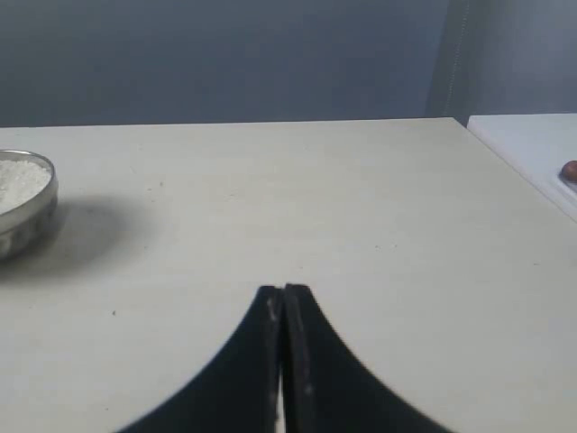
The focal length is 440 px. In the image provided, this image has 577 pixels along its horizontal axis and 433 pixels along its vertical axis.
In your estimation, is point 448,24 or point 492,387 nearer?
point 492,387

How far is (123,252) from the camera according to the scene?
0.417 m

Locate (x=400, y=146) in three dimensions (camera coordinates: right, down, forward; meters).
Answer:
(0.160, -0.072, 0.627)

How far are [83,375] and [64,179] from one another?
290 millimetres

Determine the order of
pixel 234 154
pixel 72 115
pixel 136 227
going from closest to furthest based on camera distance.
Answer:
1. pixel 136 227
2. pixel 234 154
3. pixel 72 115

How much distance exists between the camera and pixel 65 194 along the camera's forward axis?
500 millimetres

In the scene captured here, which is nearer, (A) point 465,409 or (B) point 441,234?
(A) point 465,409

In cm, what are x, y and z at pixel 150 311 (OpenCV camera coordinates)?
(-10.9, 9.1, 35.7)

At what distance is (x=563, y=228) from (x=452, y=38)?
613 millimetres

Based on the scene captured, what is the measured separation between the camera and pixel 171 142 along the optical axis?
0.618 meters

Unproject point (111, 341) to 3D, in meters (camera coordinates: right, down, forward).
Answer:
(-0.130, 0.106, 0.331)

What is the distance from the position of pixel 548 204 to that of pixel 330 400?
529 mm

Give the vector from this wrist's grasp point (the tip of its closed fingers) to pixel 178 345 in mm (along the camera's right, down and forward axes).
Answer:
(-79, 77, 209)

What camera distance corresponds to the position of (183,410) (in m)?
0.063

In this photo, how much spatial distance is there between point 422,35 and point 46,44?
2.382 ft

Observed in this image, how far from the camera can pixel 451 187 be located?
21.12 inches

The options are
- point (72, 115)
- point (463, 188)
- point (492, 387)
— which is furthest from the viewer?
point (72, 115)

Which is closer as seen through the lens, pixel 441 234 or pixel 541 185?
pixel 441 234

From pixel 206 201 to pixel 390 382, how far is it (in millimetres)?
275

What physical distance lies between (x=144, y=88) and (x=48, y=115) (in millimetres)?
189

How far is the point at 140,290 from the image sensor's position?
1.233ft

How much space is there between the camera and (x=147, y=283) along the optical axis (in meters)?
0.383

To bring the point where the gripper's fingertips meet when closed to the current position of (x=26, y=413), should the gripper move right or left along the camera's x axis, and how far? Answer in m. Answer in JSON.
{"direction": "left", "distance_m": 0.164}

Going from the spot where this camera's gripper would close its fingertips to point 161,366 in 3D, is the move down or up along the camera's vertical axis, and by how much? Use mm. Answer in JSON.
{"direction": "down", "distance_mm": 87}

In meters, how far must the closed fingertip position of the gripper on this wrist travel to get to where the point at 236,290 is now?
0.266

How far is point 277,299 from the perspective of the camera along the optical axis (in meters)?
0.104

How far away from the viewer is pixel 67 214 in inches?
18.35
